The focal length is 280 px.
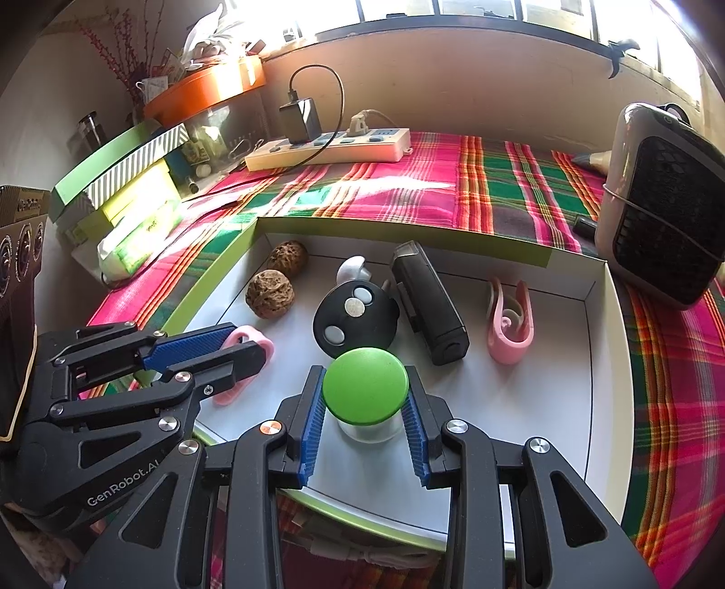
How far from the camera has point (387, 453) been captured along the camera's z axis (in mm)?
111

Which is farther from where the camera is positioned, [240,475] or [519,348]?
[519,348]

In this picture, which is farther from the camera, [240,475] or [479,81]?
[479,81]

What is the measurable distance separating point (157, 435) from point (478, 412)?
0.426 feet

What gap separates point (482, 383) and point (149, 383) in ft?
0.586

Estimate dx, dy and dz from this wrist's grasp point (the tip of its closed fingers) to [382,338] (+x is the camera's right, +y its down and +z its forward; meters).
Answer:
(0.010, -0.019, 0.009)

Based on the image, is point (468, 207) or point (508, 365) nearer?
point (508, 365)

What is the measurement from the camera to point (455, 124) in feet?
1.290

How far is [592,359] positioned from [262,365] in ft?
0.588

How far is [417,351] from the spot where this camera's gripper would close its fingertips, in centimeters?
3.2

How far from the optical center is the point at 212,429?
0.423ft

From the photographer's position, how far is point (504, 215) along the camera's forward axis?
20.5 cm

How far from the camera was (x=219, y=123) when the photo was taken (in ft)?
1.315

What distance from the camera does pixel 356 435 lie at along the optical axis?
115 millimetres

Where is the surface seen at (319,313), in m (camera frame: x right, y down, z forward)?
(-0.020, 0.005, 0.138)

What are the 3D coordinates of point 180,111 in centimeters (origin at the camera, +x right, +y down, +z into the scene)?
(-33.4, -35.8, 34.2)

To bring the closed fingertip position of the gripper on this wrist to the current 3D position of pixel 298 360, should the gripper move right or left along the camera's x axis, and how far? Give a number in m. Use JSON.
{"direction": "left", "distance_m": 0.035}

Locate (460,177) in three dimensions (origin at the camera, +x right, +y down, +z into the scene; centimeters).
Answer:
(10.6, -13.4, 26.1)

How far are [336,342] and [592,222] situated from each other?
0.771 feet

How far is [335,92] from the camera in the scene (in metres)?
0.424

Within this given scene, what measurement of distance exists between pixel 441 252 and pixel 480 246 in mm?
24

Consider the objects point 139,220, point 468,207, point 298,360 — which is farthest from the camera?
point 139,220

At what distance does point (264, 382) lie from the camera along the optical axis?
0.144m

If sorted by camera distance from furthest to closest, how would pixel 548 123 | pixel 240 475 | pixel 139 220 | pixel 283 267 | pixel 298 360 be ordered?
pixel 548 123, pixel 139 220, pixel 283 267, pixel 298 360, pixel 240 475

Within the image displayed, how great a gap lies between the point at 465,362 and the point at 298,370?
8.7 centimetres

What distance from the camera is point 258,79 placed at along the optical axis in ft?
1.299

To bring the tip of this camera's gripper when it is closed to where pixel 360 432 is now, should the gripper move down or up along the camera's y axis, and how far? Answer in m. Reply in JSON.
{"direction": "down", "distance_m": 0.020}
